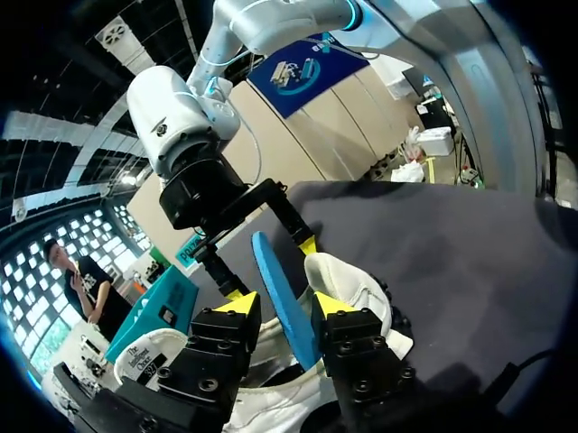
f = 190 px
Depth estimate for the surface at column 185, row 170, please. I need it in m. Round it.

0.13

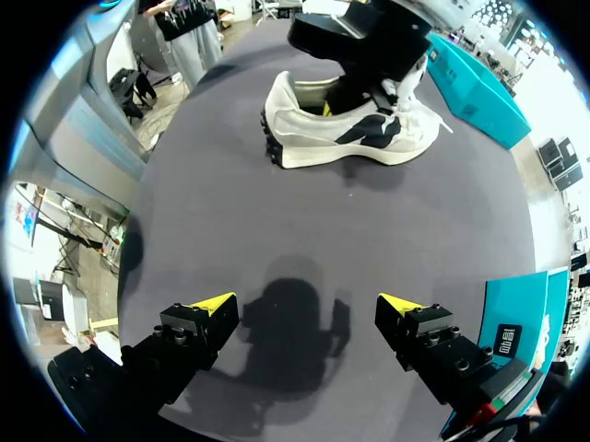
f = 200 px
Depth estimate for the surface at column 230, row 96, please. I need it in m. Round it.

0.30

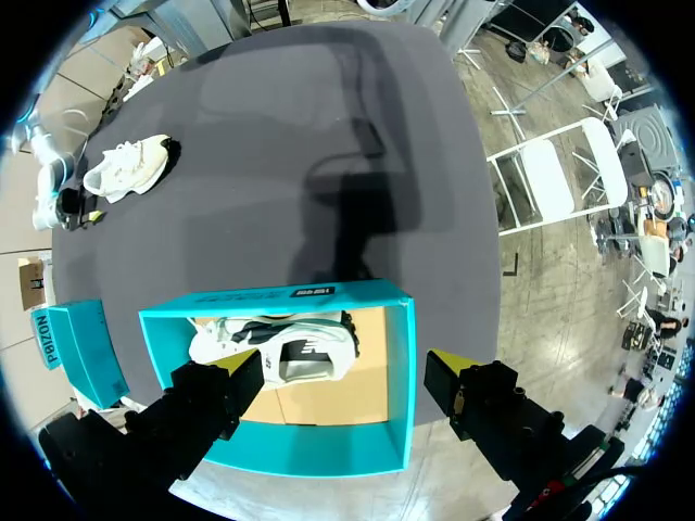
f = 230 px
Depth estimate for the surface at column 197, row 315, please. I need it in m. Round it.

0.23

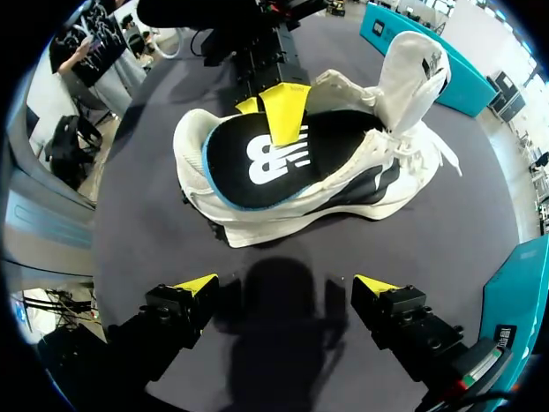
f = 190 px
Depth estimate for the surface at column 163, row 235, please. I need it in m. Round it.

0.19

